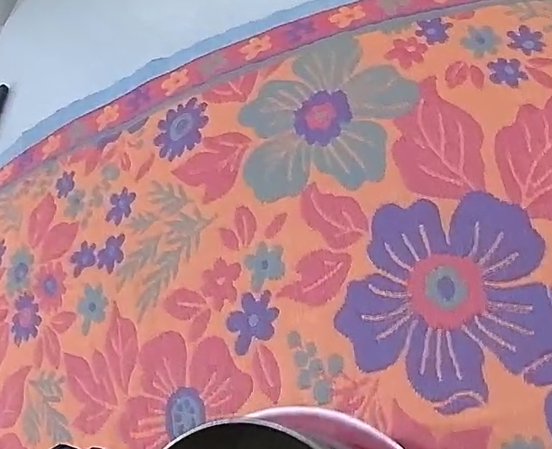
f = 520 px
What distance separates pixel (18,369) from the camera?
37.1 centimetres
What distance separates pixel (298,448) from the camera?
15.5 centimetres
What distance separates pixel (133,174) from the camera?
40.3 centimetres
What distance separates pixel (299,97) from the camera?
36.1 centimetres
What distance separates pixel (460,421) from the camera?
21.7 centimetres
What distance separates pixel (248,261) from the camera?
31.3 centimetres
